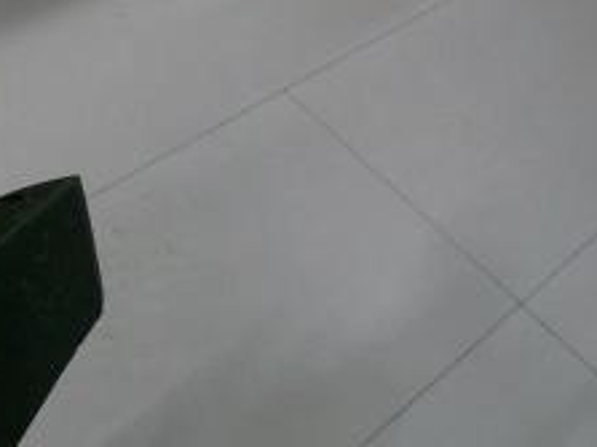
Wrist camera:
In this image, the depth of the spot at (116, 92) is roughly 0.177 m.
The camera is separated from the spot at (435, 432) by 0.122 m.
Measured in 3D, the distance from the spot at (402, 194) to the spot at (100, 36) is 0.110 m.
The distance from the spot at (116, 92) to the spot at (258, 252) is 0.071 m.
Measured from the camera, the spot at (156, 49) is 0.188 m away.
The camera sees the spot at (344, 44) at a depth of 0.192 m.
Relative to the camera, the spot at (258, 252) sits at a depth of 0.146 m.
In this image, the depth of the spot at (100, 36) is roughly 0.191 m.
